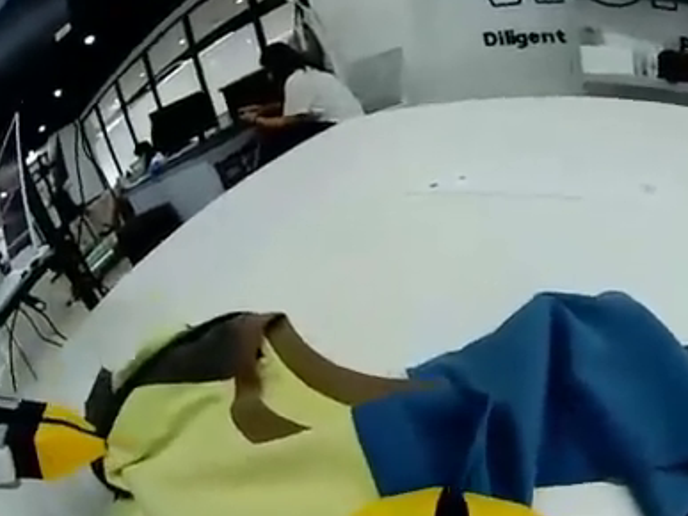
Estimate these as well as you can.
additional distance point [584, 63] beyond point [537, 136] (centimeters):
88
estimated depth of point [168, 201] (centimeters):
231
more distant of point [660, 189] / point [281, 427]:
point [660, 189]
